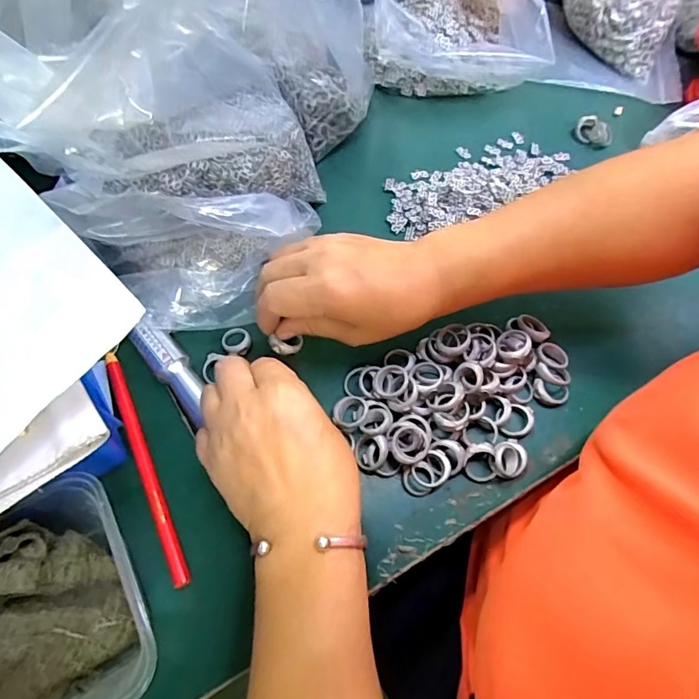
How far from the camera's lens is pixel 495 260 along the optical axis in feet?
0.908

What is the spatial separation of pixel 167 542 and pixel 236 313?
15.6 centimetres

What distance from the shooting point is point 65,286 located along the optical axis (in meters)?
0.218

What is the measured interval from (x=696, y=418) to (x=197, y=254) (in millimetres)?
307

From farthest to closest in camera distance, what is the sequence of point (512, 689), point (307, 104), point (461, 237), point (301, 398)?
point (307, 104)
point (461, 237)
point (301, 398)
point (512, 689)

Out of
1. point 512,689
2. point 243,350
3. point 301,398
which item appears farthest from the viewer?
point 243,350

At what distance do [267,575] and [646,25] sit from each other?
22.24 inches

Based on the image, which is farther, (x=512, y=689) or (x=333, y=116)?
(x=333, y=116)

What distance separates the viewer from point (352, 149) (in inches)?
16.67

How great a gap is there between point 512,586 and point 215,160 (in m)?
0.297

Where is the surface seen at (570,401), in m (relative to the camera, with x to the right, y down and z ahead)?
(0.155, 0.037, 0.324)

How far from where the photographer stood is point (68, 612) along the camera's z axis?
0.737ft

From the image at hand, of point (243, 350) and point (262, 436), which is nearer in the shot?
point (262, 436)

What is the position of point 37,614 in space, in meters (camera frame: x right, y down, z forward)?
(-0.148, 0.125, 0.219)

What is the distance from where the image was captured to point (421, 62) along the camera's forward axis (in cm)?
40.8

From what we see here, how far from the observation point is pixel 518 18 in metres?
0.426

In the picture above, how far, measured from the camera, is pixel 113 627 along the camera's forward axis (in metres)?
0.232

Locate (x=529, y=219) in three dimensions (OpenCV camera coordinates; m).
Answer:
(0.108, -0.078, 0.276)

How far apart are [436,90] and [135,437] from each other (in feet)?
1.336

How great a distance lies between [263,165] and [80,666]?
307 millimetres

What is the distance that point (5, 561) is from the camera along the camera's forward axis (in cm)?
21.5

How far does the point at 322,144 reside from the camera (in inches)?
15.97

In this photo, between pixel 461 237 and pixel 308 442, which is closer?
pixel 308 442
